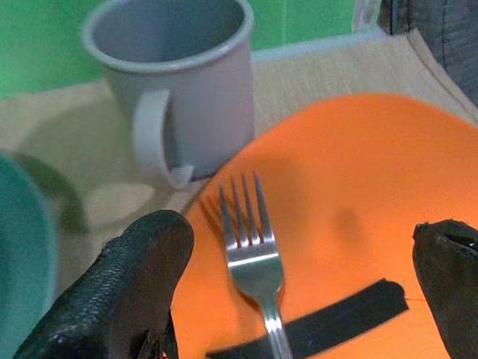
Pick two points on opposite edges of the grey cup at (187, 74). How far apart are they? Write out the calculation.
Actual size ≈ 6.8 cm
Opposite edges: (120, 105), (250, 46)
Apparent size = √((250 − 120)² + (105 − 46)²) = 143 px
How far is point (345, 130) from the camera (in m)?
0.229
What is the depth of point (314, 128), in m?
0.229
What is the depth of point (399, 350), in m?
0.158
